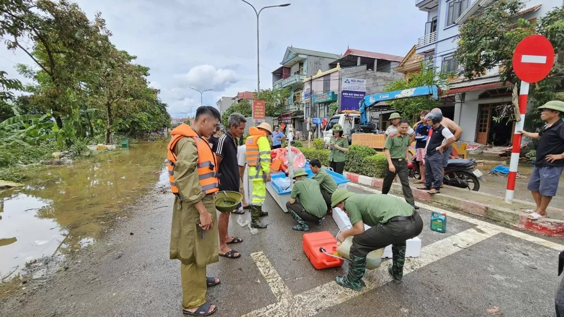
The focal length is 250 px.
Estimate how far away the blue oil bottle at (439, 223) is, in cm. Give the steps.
Edge pixels: (438, 211), (438, 232)
Actual size ≈ 29.2 cm
Apparent size = 232 - 211 = 21 px
Depth = focal length * actual size / apparent size = 250 * 29.2 / 21 = 347.6 cm
